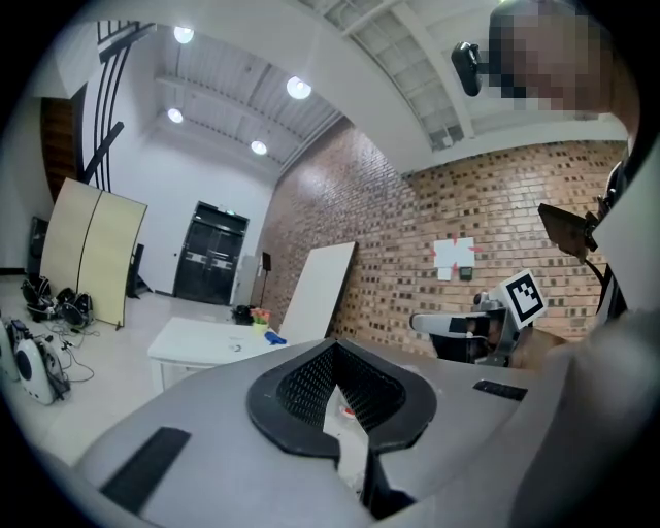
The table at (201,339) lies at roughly 0.69 m from the camera.
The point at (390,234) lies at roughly 1.48 m from the camera.
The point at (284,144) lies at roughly 4.87 m from the camera.
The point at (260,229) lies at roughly 5.69 m from the camera.
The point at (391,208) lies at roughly 1.54 m from the camera.
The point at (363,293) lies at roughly 1.55 m from the camera.
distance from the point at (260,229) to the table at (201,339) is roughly 5.68 m
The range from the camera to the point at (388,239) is 1.49 m.
